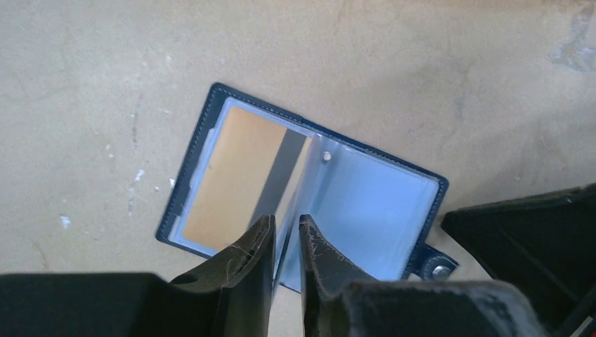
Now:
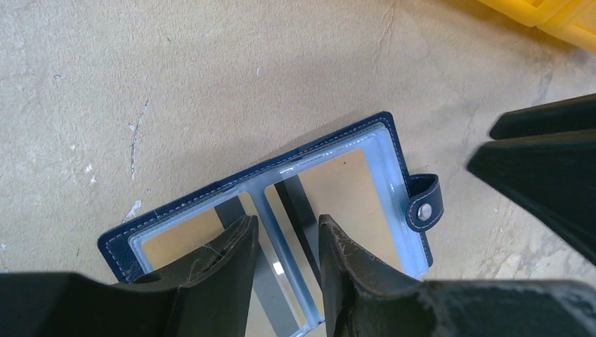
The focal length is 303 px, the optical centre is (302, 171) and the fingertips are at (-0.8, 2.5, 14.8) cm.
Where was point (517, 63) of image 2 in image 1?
[529, 5]
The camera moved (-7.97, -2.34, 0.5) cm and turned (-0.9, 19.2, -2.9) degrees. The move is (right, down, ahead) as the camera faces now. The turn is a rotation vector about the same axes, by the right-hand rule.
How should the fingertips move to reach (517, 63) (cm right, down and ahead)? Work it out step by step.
Match in image 1: (529, 5)
Lens distortion: small
Corrected for the turn = (529, 5) rotated by (0.9, -19.2, 2.9) degrees = (406, 34)
Parallax in x = 406 - 517 = -111 px
Pixels from centre = 406 - 302 = 104 px
Depth = (focal length * move right - pixels from centre * move ahead) / parallax = (303 * (-7.97) - 104 * 0.5) / (-111) = (-2414.91 - 52) / (-111) = -2466.91 / (-111) = 22.2 cm
Right of the camera ~ 16.0 cm
Down from the camera ~ -8.0 cm
Offset = (right, down, depth) - fingertips = (16.0, -8.0, 22.2) - (-0.8, 2.5, 14.8) = (16.8, -10.5, 7.4) cm
Between the fingers? no
